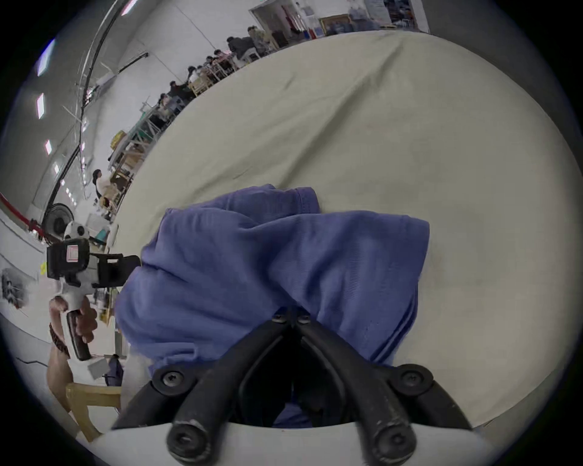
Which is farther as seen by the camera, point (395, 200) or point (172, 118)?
point (172, 118)

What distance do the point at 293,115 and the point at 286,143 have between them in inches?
2.69

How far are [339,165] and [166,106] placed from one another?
283.34 inches

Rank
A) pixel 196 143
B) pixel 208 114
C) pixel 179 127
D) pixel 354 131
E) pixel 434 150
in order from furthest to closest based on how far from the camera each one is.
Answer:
pixel 179 127 → pixel 208 114 → pixel 196 143 → pixel 354 131 → pixel 434 150

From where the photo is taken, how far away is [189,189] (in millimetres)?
250

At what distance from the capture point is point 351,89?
189 millimetres

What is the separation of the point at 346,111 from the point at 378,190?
0.126 meters

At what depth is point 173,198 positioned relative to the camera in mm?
266

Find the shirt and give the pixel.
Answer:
(252, 259)

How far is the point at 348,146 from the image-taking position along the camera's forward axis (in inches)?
5.89

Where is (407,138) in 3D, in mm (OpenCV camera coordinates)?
(113, -92, 126)

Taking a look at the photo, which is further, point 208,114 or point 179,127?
point 179,127

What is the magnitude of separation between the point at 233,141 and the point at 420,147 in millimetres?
265

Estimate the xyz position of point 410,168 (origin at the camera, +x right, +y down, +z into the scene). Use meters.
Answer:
(0.100, -0.054, 0.116)

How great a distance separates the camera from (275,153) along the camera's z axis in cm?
18.7

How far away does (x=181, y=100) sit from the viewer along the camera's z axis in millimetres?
3654

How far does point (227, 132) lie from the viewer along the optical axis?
0.924 ft

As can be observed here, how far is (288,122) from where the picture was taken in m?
0.207
